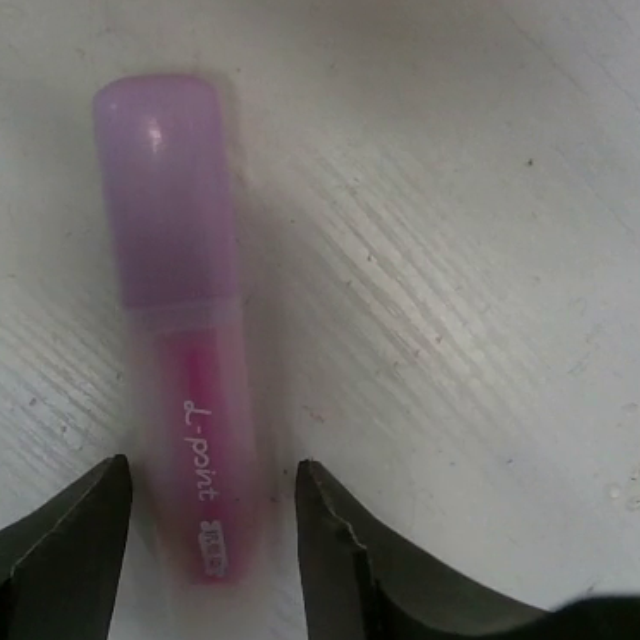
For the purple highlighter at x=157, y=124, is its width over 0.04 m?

No.

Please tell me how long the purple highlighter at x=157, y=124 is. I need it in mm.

A ruler laid along the purple highlighter at x=157, y=124 would read about 117 mm.

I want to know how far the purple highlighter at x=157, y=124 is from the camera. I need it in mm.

Measured from the camera, the purple highlighter at x=157, y=124 is 118 mm away.

